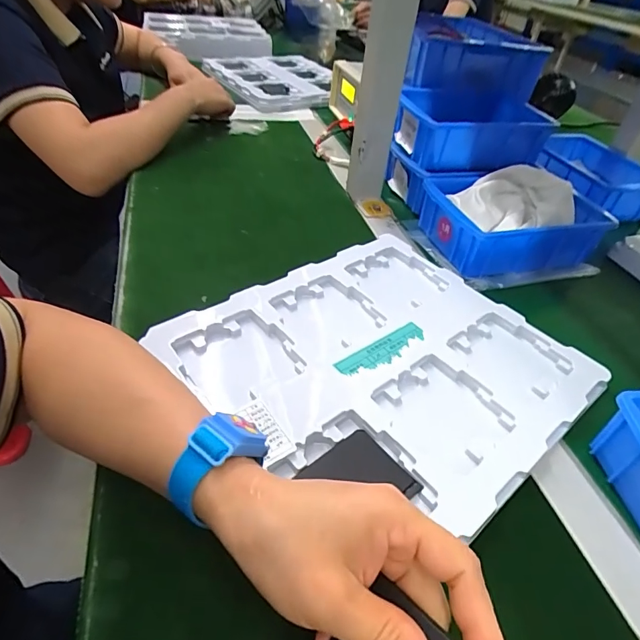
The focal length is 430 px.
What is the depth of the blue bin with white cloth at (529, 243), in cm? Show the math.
Edges: (420, 229), (611, 216)
Actual size ≈ 23.7 cm
Size in pixels = √((611 − 420)² + (229 − 216)²) = 191 px
Distance from the camera = focal length × actual size / size in pixels = 430 × 23.7 / 191 = 53.4 cm
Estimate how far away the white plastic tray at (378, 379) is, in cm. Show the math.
Edges: (156, 325), (482, 529)
Actual size ≈ 34.2 cm
Size in pixels = √((482 − 156)² + (529 − 325)²) = 385 px
Distance from the camera = focal length × actual size / size in pixels = 430 × 34.2 / 385 = 38.2 cm
